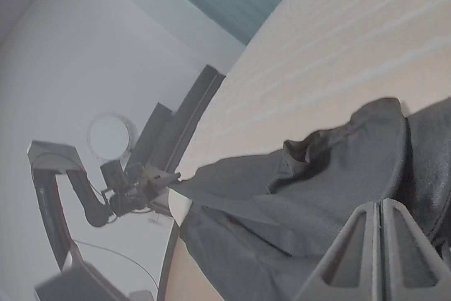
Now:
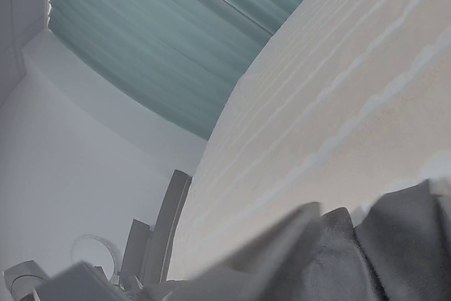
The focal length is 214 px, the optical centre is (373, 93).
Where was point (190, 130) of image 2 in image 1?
[228, 31]
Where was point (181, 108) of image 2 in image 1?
[226, 9]
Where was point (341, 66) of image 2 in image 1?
[411, 6]
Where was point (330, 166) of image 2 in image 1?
[387, 80]
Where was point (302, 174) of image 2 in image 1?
[359, 82]
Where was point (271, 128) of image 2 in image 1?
[329, 41]
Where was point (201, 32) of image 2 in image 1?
out of view
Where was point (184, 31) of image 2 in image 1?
out of view
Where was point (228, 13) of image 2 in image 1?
out of view
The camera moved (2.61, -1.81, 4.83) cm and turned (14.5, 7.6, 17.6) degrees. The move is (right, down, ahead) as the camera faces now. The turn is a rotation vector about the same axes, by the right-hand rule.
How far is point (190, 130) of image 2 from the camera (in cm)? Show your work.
Match in image 1: (228, 31)
Lens distortion: too large to triangulate
Estimated depth ≈ 194.4 cm
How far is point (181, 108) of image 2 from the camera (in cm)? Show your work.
Match in image 1: (226, 9)
Lens distortion: too large to triangulate
Estimated depth ≈ 174.7 cm
